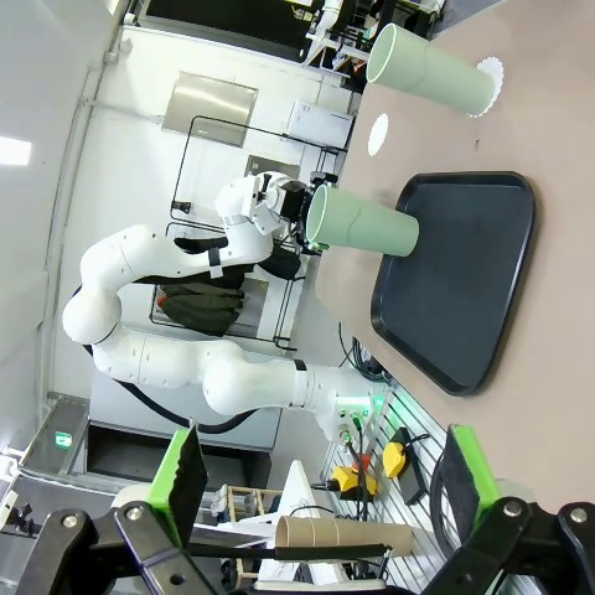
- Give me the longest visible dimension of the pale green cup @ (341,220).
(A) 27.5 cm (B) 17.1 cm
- B
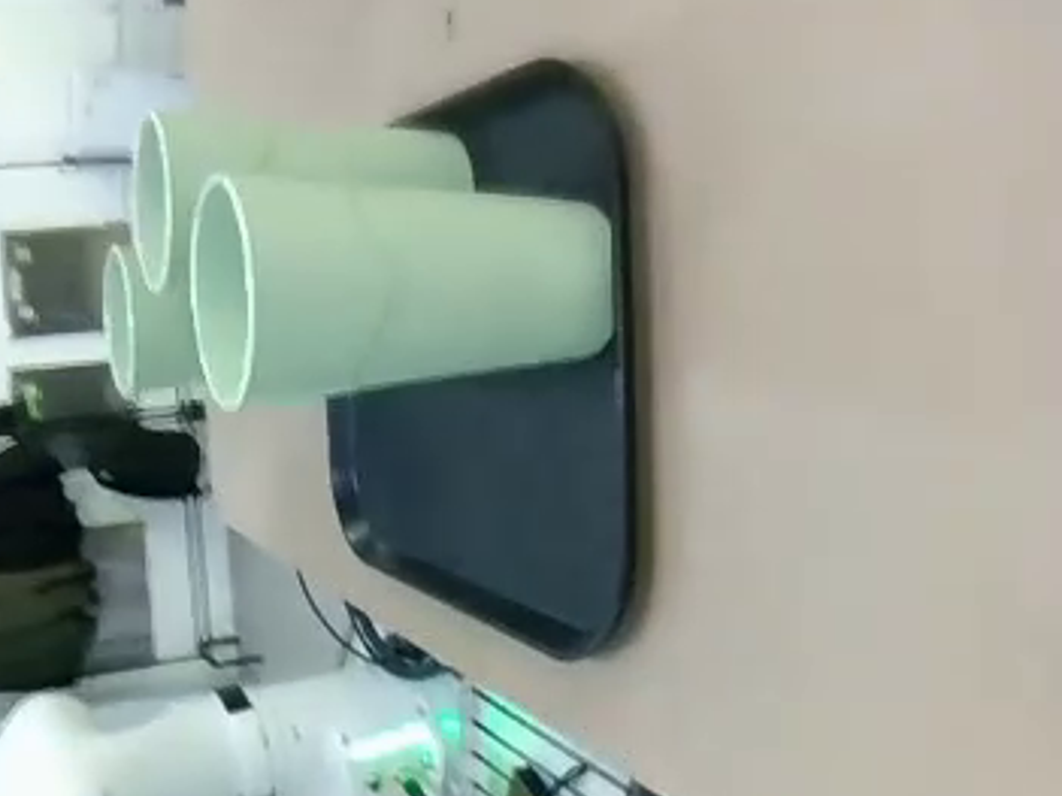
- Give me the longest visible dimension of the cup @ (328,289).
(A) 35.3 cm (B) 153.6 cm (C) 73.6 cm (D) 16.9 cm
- D
